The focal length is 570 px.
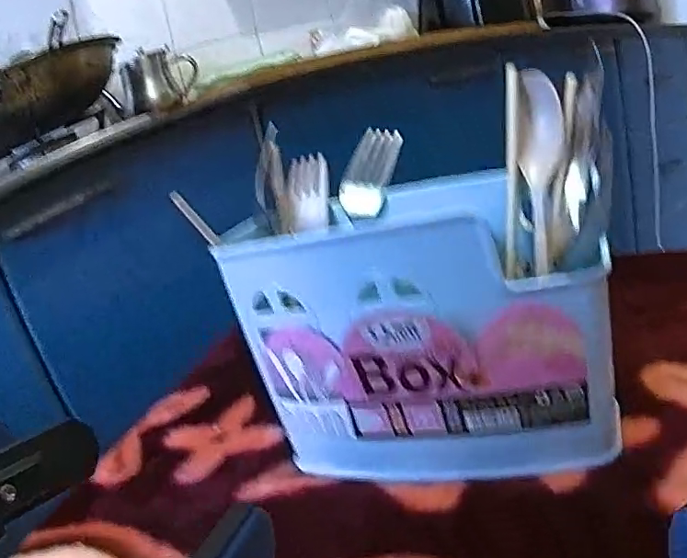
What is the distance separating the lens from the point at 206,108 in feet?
2.29

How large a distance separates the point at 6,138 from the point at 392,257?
76.5 cm

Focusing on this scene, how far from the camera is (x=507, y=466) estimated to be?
268 millimetres

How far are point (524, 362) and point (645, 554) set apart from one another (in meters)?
0.10

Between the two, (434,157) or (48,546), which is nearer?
(48,546)

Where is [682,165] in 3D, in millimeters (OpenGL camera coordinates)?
(900, 342, -1317)

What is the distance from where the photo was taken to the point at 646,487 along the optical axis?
0.22 meters

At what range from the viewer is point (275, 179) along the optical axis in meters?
0.32

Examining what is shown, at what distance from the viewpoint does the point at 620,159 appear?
1.17 metres

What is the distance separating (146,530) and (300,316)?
0.528 ft

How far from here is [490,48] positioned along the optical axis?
919mm

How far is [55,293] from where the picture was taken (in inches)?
25.32

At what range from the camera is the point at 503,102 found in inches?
37.78

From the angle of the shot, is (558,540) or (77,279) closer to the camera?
(558,540)

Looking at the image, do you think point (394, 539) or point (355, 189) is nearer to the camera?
point (394, 539)

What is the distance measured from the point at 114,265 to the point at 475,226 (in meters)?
0.57

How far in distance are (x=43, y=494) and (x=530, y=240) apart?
0.810 ft

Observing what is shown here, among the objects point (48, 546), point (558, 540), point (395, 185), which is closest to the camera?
point (558, 540)

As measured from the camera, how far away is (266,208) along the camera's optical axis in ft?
1.09

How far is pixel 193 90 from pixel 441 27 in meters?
0.56

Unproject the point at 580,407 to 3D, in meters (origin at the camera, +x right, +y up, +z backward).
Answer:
(0.112, -0.061, -0.246)

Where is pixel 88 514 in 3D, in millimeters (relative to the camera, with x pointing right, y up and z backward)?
(-179, -147, -329)

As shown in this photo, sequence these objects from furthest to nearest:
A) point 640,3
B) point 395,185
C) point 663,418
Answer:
point 640,3 > point 395,185 > point 663,418
